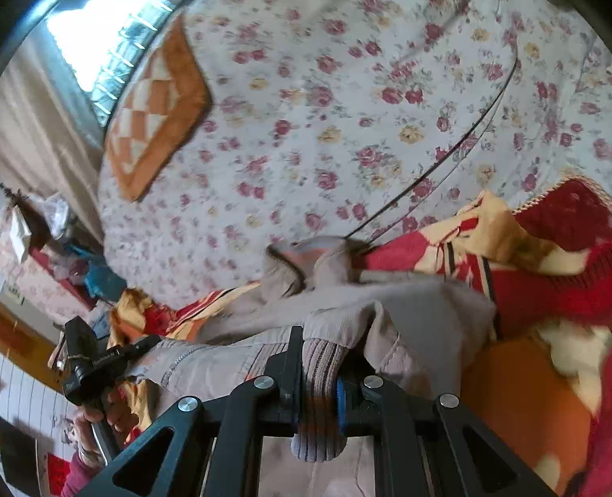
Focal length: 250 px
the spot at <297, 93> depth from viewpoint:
29.2 cm.
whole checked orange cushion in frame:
Yes.
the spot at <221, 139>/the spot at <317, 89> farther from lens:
The spot at <221, 139>.
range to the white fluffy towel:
Not visible.
